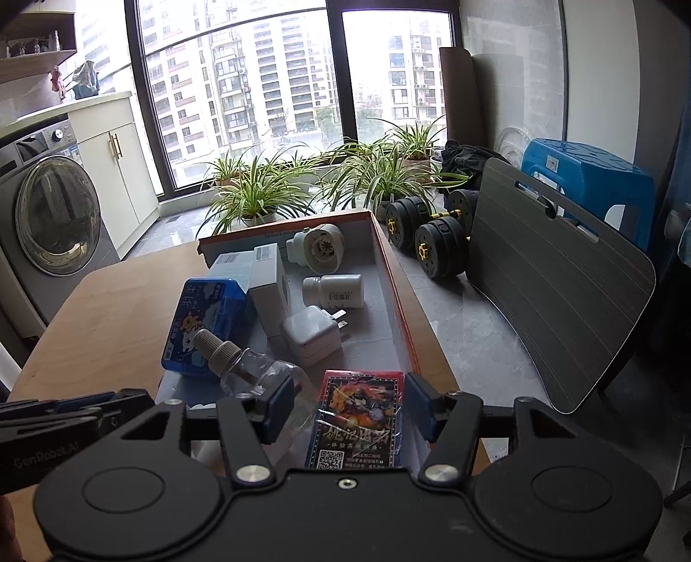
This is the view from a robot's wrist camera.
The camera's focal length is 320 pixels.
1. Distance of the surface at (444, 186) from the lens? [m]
1.178 m.
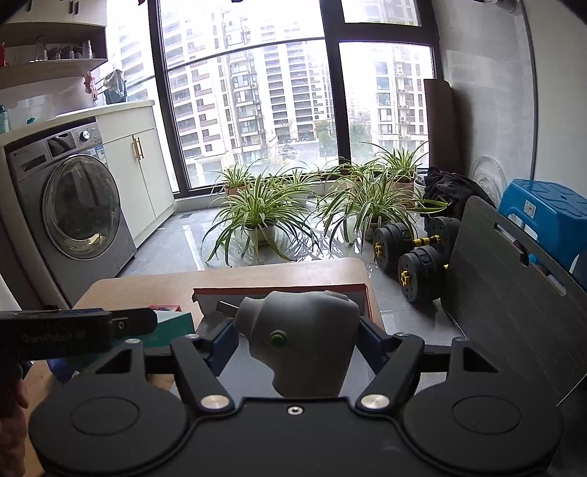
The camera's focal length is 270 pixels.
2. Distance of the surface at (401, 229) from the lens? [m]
0.936 m.
